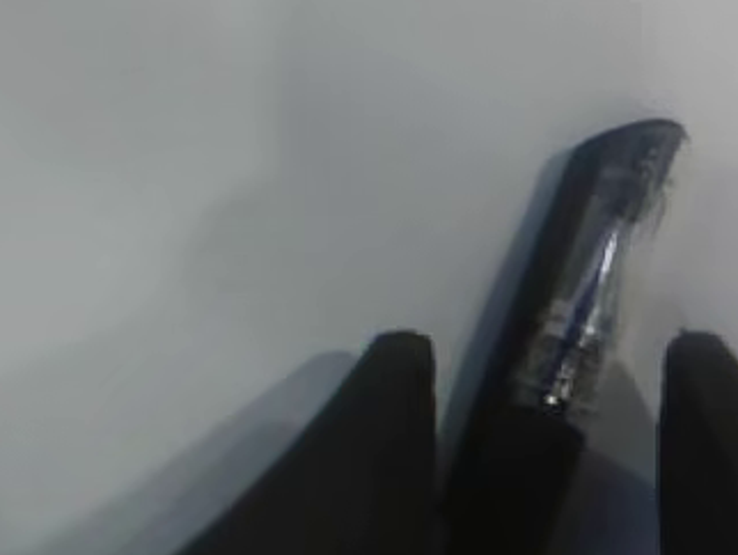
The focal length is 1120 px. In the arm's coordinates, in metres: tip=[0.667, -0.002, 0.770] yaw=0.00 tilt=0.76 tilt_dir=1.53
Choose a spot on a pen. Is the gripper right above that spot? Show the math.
Pen: pixel (597, 251)
Spot straight below the gripper: (548, 415)
Error right in the picture ~ 0.006 m
Error up in the picture ~ 0.018 m
Picture right, in the arm's axes = (cos(yaw), sin(yaw)) = (cos(0.00), sin(0.00)) = (1.000, 0.000)
Picture up, in the arm's axes = (-sin(yaw), cos(yaw)) = (0.000, 1.000)
Move = error right * picture right + error up * picture up = 0.006 * (1.000, 0.000) + 0.018 * (0.000, 1.000) = (0.006, 0.018) m
Target = tip + move = (0.667, -0.002) + (0.006, 0.018) = (0.673, 0.016) m
Length of the move = sqrt(0.006**2 + 0.018**2) = 0.019 m
Lined up (within 0.02 m)? 0.019 < 0.02, so yes
